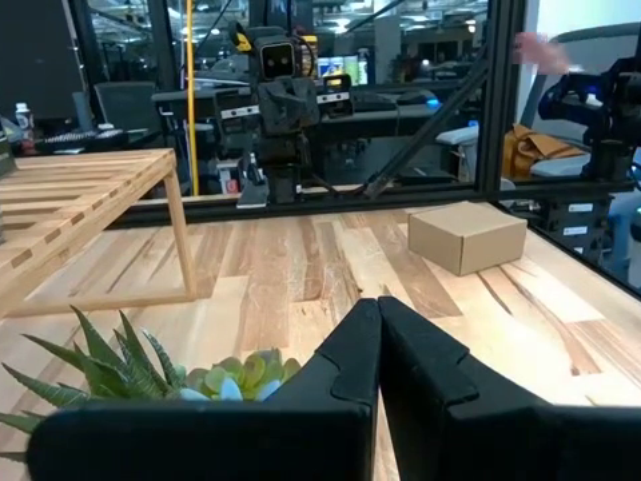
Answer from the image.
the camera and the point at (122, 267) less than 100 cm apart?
yes
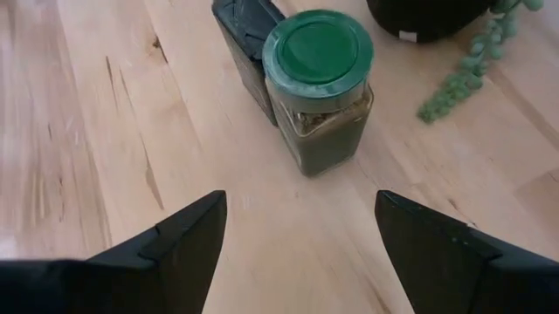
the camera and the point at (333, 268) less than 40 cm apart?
yes
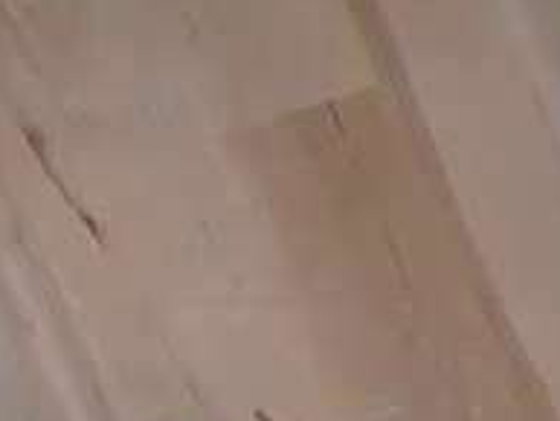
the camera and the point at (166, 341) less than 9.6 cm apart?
no
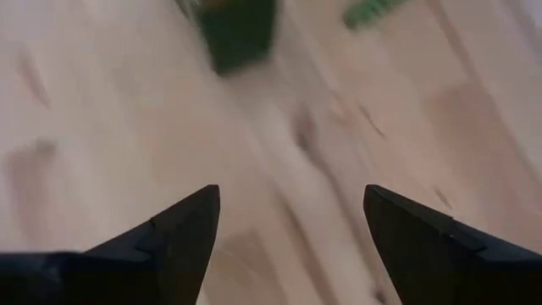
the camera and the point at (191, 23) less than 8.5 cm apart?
no
